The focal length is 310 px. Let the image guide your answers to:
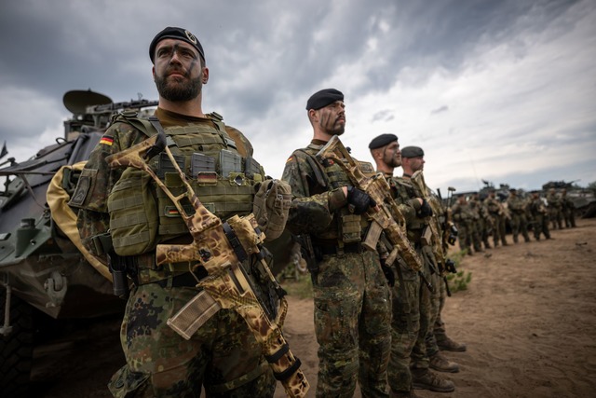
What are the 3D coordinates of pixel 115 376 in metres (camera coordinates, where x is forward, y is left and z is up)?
(1.37, 0.79, -0.77)

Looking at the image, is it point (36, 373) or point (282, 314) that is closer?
point (282, 314)

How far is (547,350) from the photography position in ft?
12.3

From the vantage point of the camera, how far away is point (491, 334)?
14.7 ft

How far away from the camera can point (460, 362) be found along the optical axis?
3764mm

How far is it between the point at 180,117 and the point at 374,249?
5.61ft

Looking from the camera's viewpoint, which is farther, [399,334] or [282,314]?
[399,334]

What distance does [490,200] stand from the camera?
43.0 feet

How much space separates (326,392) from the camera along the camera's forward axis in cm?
224

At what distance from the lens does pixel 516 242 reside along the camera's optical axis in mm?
12742

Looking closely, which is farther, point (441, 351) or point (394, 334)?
point (441, 351)

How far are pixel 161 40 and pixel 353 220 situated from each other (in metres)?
1.72

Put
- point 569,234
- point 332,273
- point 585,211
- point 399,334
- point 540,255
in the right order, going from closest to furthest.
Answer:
point 332,273 < point 399,334 < point 540,255 < point 569,234 < point 585,211

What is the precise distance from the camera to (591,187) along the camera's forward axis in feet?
60.4

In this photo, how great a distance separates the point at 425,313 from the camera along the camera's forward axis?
349 centimetres

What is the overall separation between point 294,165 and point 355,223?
677mm

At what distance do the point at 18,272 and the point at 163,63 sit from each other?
2235 mm

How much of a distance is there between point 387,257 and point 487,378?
1.83 metres

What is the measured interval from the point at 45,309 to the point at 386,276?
2996 mm

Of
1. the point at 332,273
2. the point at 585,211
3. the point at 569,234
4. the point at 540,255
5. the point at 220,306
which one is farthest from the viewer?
the point at 585,211

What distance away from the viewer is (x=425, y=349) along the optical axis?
3.46 metres

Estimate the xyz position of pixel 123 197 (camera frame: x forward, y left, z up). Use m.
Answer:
(1.40, 0.78, 0.01)

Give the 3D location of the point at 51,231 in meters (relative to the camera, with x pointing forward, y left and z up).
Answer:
(2.52, 1.98, -0.26)
